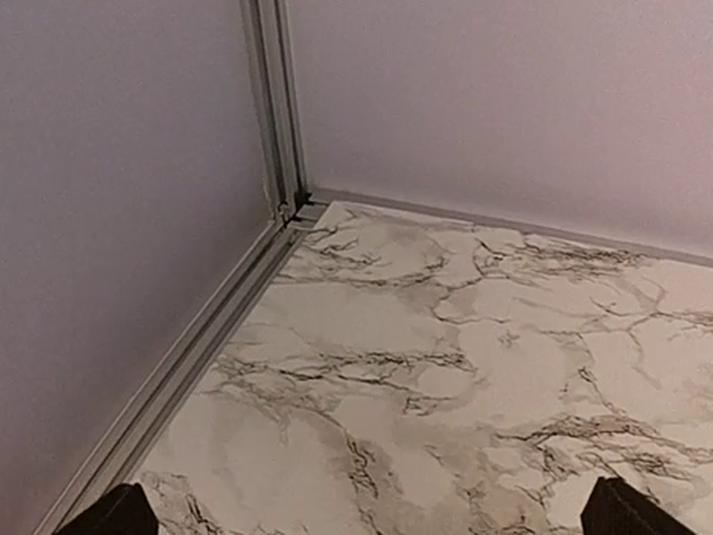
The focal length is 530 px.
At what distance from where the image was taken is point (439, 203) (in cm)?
51.3

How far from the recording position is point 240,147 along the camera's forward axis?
48.1 centimetres

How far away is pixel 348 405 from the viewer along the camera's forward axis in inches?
13.20

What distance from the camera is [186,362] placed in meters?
0.390

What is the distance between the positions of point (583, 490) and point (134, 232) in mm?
346

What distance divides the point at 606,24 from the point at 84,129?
385mm

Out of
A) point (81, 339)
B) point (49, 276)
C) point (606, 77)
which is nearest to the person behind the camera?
point (49, 276)

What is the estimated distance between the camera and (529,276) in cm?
41.6

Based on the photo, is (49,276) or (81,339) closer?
(49,276)

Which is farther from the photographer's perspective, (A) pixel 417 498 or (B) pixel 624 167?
(B) pixel 624 167

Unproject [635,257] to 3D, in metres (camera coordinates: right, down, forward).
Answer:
(0.244, -0.007, 0.423)

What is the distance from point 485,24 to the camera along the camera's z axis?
1.281 feet

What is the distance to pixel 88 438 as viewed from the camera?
344 millimetres

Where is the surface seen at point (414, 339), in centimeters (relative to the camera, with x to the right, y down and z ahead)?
(4.1, 5.1, 37.5)

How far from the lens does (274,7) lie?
0.437m

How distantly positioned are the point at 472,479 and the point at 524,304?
6.05 inches

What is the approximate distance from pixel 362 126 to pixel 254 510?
0.354 m

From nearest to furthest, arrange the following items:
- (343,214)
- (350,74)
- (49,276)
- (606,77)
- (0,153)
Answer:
(0,153) < (49,276) < (606,77) < (350,74) < (343,214)

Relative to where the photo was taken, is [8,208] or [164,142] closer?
[8,208]

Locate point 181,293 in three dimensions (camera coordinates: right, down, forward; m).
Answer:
(-0.148, 0.023, 0.434)

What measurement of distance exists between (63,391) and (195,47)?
0.914 feet

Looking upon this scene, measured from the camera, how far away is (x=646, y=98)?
373mm

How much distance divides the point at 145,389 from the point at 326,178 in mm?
282
